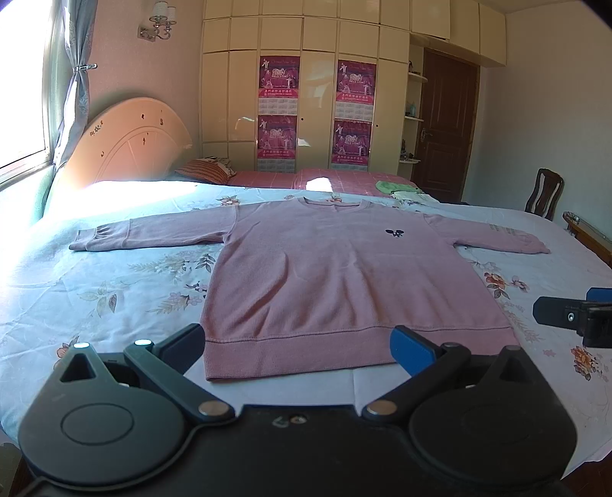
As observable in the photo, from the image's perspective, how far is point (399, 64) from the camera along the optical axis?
2221 mm

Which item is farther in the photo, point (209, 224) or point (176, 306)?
point (209, 224)

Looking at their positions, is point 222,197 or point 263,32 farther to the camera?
point 263,32

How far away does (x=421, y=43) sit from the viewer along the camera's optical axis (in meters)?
2.27

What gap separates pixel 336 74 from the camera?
2.30 meters

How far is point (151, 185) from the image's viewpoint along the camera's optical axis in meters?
0.84

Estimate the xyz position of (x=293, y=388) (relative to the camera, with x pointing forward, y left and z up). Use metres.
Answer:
(0.277, 0.006, -0.135)

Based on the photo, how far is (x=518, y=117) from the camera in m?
2.12

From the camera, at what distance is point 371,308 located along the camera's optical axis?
383mm

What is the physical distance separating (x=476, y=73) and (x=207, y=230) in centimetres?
389.5

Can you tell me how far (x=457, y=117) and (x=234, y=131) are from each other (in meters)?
2.70

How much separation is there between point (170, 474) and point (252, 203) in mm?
721

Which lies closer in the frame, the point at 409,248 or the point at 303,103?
the point at 409,248

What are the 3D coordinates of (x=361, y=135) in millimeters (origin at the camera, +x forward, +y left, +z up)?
(2623, -619, 1241)

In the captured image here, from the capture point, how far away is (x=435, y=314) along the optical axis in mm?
381

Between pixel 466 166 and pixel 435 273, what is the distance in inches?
140.90

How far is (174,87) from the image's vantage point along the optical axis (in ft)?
6.03

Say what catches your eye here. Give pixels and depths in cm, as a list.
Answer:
- pale blue floral sheet (115, 291): 39.0 cm
- pink long-sleeved sweater (337, 275): 46.2 cm
